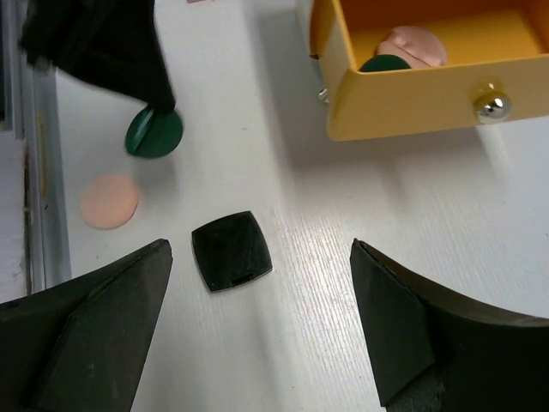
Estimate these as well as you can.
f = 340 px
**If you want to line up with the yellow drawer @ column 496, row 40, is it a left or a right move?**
right

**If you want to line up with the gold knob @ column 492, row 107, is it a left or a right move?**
right

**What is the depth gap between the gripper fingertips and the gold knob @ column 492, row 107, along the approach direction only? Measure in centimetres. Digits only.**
12.3

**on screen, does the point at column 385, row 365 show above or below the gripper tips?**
below

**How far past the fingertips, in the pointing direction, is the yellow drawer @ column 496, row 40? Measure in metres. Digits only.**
0.232

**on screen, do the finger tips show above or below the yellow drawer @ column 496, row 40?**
below

